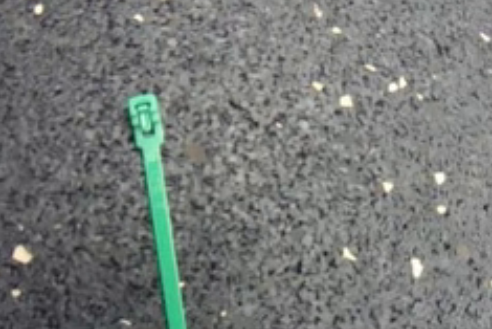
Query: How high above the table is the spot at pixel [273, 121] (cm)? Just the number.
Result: 0.0
